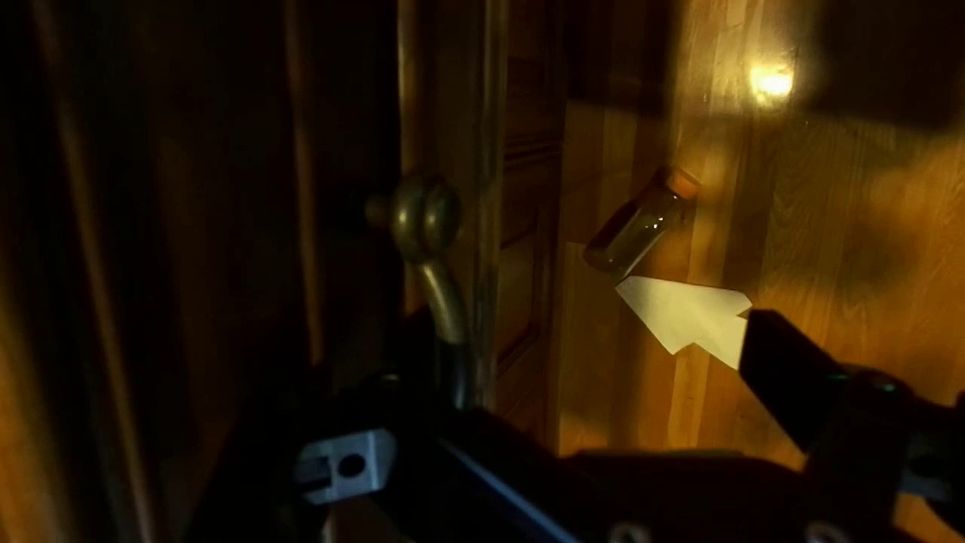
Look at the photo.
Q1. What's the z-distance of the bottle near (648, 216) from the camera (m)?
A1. 0.875 m

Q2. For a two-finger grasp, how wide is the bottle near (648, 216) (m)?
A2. 0.080 m

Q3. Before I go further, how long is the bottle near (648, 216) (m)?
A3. 0.210 m

